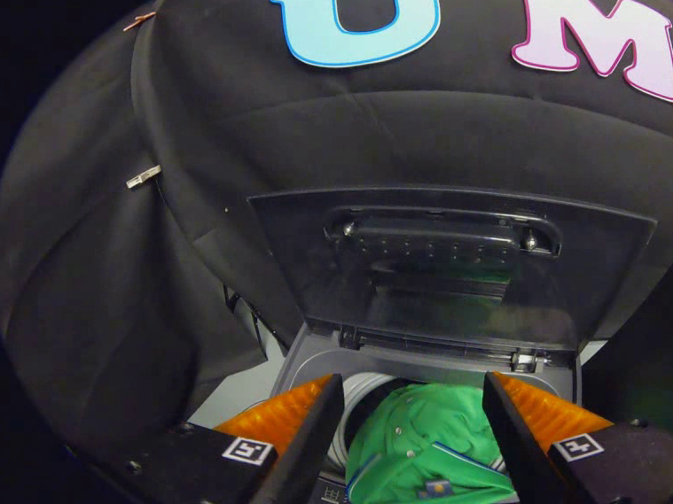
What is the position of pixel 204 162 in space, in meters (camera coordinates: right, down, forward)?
(-0.378, -0.276, 0.707)

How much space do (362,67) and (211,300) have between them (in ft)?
3.196

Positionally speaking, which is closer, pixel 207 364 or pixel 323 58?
pixel 323 58

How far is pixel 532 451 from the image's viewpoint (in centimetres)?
5.7

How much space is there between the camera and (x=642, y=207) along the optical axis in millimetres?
330

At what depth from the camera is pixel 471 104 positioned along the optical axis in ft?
1.271

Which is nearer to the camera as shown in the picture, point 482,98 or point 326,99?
point 482,98

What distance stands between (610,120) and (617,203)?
20.1cm

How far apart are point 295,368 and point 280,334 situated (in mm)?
958

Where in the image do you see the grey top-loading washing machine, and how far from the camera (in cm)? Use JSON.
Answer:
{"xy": [300, 361], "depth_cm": 34.3}

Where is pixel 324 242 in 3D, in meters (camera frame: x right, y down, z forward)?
(-0.011, -0.010, 0.263)

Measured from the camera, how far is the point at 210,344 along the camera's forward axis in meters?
1.060

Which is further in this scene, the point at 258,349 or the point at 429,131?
the point at 258,349

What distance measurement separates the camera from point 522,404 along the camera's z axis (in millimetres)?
91

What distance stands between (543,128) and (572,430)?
0.505m

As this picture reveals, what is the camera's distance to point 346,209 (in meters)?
0.230

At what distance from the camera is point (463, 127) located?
0.423m

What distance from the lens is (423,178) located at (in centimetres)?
52.6
